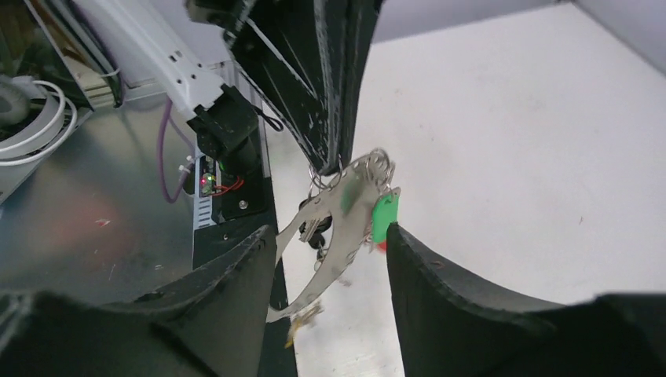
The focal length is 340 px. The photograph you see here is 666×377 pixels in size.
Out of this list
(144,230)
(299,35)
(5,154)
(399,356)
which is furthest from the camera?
(5,154)

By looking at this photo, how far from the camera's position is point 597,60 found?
0.622m

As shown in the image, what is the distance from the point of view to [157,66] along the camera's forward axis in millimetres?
405

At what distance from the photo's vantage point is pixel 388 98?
2.053 feet

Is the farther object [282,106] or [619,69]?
[619,69]

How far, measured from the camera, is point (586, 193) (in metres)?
0.474

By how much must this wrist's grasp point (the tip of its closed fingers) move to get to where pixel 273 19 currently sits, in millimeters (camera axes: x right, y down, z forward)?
(-27, -97, 7)

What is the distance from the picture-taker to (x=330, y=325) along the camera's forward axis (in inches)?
16.32

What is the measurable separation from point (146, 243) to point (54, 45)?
42.5cm

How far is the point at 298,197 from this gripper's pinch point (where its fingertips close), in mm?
380

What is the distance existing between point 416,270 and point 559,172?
516mm

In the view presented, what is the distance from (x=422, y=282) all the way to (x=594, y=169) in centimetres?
54.8

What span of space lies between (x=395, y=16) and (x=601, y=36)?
40.6 centimetres

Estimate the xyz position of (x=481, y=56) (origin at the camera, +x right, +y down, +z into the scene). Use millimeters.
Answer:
(290, -265, 663)

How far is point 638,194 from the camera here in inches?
18.25

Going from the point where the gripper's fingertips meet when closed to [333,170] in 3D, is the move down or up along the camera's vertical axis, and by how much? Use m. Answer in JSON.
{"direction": "up", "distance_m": 0.028}

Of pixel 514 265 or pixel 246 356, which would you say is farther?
pixel 514 265

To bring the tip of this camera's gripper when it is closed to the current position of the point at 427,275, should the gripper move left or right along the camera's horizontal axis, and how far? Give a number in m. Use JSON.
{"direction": "right", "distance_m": 0.026}

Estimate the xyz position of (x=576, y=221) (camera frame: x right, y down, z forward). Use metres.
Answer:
(0.327, 0.041, 0.453)

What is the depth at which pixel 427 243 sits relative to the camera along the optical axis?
460mm

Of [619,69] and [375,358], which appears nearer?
[375,358]

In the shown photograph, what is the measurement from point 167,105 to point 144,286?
0.374m

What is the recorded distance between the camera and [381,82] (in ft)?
2.138

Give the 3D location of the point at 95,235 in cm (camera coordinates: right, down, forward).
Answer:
(-37.5, 6.9, 52.8)

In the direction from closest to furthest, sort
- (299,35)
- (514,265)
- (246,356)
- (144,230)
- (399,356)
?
1. (246,356)
2. (299,35)
3. (399,356)
4. (514,265)
5. (144,230)

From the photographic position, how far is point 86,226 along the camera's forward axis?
0.539 m

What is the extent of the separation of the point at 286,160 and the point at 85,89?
0.465m
